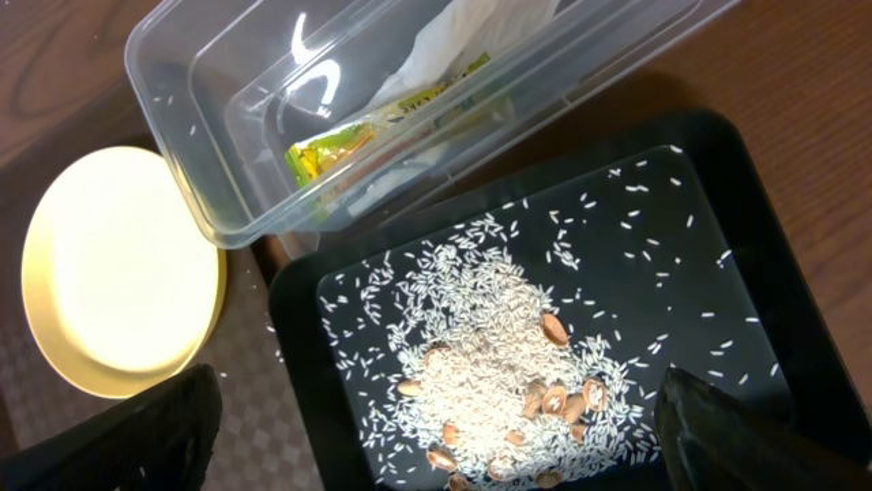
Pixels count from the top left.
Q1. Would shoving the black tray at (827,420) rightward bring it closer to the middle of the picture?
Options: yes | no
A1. no

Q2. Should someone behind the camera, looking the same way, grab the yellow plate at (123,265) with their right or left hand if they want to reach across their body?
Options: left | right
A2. right

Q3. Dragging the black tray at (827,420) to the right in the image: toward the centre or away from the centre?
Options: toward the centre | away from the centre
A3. away from the centre

